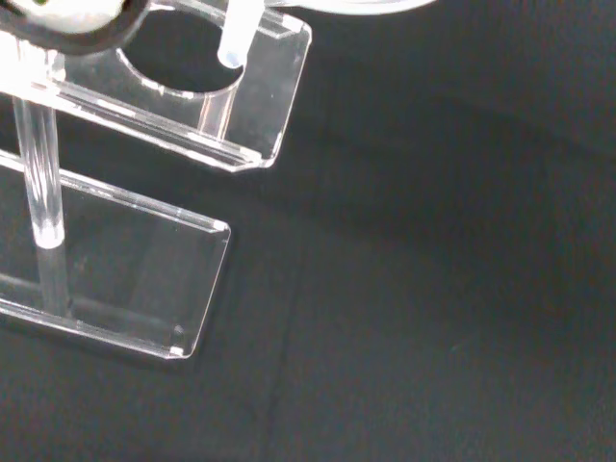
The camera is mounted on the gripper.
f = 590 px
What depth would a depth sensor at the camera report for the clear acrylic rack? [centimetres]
Looking through the camera, the clear acrylic rack is about 35.7 centimetres away.
